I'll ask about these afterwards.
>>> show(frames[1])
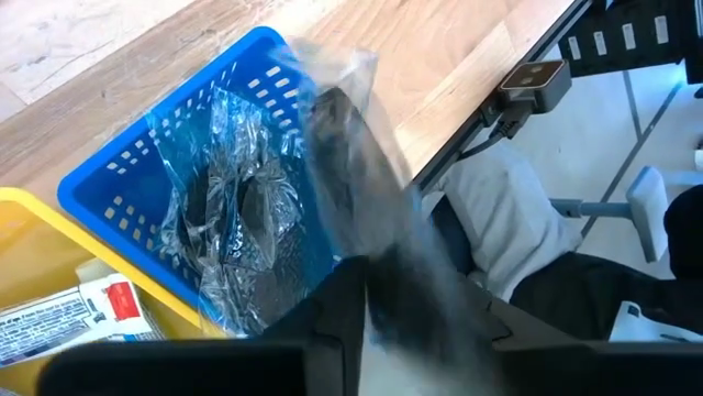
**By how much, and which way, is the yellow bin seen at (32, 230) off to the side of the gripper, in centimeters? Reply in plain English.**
It's 16.5 centimetres left.

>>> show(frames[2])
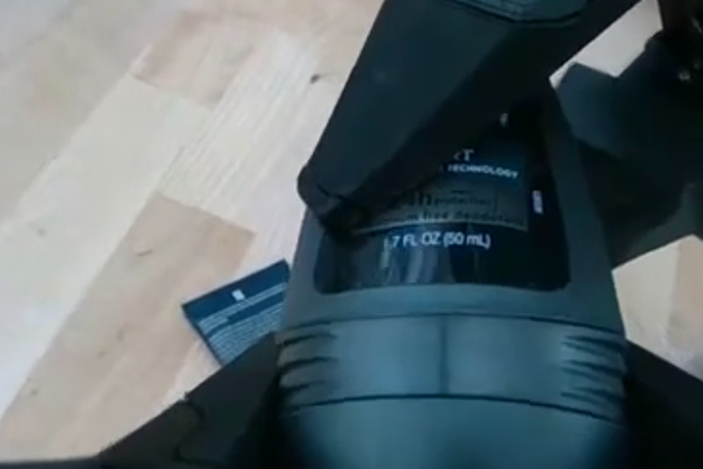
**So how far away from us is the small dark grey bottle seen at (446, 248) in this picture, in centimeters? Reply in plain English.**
8.1 centimetres from the camera.

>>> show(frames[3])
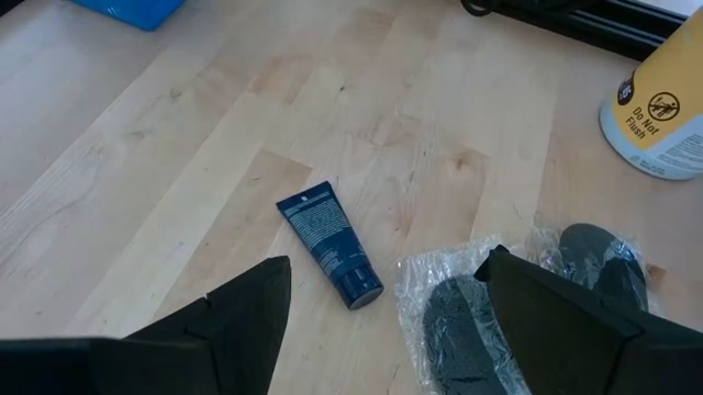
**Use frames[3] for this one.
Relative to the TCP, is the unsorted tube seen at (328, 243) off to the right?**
no

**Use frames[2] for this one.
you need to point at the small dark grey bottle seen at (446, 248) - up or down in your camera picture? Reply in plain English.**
That's a move up.

